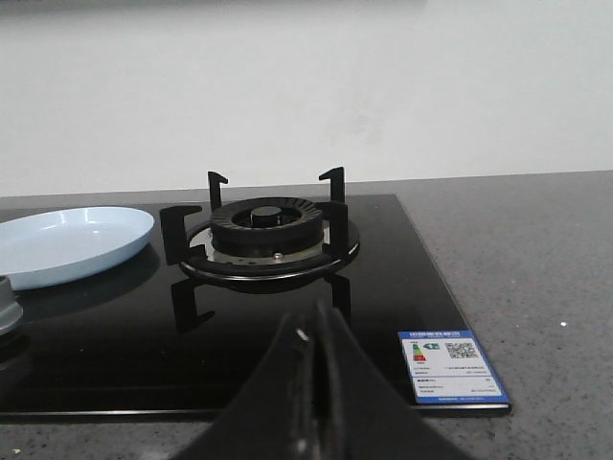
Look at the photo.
**Need the left-right offset of the plate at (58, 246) wrt the fingertips. (Unit: inches)**
left by 10.0

**How far in front of the end effector tip, along its axis, is the plate? (Unit: inches) Just the number.**
13.5

